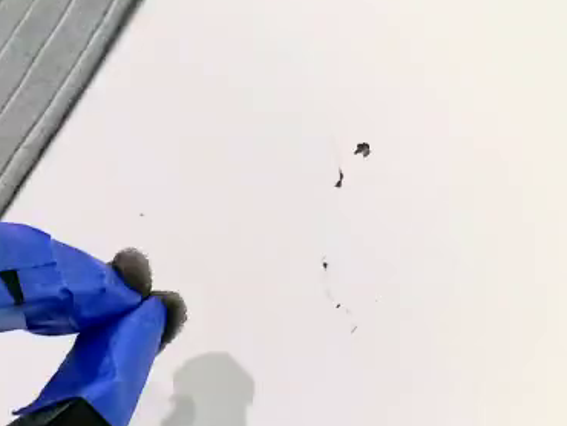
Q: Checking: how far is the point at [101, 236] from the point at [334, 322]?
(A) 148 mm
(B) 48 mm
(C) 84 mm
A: (C) 84 mm
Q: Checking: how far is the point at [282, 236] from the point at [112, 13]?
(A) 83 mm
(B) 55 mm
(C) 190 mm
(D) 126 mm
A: (D) 126 mm
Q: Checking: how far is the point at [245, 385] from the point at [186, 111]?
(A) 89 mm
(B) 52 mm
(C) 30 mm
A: (A) 89 mm
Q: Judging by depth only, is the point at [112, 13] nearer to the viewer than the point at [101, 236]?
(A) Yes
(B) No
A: (B) No
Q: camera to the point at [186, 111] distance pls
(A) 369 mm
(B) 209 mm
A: (B) 209 mm
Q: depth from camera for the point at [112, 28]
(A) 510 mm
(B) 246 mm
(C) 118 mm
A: (B) 246 mm
